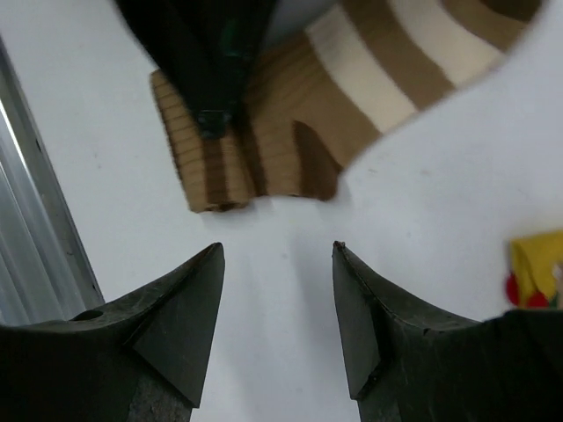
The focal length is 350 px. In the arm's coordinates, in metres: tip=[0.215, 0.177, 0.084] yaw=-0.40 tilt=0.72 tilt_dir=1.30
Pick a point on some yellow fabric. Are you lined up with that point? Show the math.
Yellow fabric: pixel (534, 254)
Where the gripper would land, going straight down: (295, 218)
Error right in the image ~ 0.141 m
Error up in the image ~ -0.016 m
Image right, in the arm's axes = (cos(yaw), sin(yaw)) = (cos(-0.40), sin(-0.40)) = (0.921, -0.389)
Image up, in the arm's axes = (-sin(yaw), cos(yaw)) = (0.389, 0.921)
Move = error right * image right + error up * image up = 0.141 * (0.921, -0.389) + (-0.016) * (0.389, 0.921) = (0.124, -0.070) m
New position = tip + move = (0.215, 0.177) + (0.124, -0.070) = (0.339, 0.107) m
Distance to move = sqrt(0.124**2 + (-0.070)**2) = 0.142 m
Lined up (within 0.02 m)? 0.142 >= 0.02, so no
